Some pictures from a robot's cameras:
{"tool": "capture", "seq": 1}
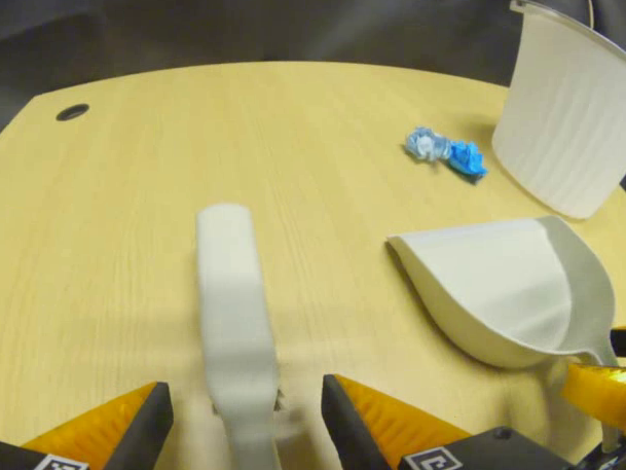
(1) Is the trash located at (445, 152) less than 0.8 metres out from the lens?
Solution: Yes.
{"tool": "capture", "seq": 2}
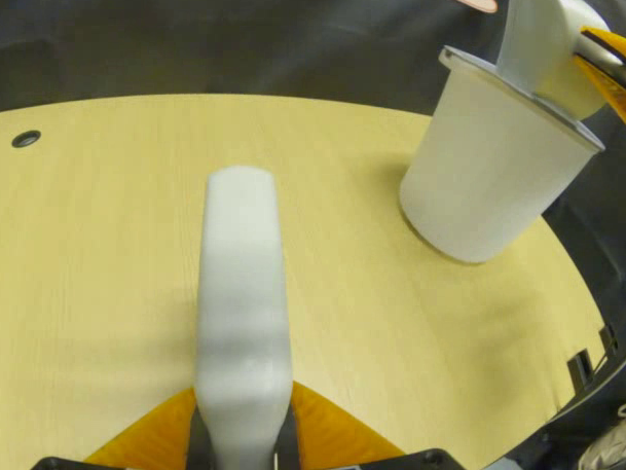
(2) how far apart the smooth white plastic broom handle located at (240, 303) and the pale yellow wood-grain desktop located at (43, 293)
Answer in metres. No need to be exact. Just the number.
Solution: 0.28
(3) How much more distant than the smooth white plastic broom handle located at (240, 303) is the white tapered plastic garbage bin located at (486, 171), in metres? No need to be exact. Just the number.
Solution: 0.22
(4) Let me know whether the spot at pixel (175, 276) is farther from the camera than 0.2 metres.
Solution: Yes.
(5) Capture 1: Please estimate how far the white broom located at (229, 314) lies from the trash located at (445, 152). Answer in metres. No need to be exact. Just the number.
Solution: 0.32
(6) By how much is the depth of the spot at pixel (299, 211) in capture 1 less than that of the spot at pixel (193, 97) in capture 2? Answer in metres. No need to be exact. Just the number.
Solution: 0.30
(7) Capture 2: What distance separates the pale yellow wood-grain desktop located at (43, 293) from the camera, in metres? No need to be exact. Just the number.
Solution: 0.25
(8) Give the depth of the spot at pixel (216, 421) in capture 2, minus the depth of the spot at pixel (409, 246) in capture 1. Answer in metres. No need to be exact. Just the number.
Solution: -0.15
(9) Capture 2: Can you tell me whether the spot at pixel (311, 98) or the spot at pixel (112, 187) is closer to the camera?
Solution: spot at pixel (112, 187)
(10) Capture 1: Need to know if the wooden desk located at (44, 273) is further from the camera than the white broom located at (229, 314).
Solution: Yes.
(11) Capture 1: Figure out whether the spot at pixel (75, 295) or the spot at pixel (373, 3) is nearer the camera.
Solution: spot at pixel (75, 295)
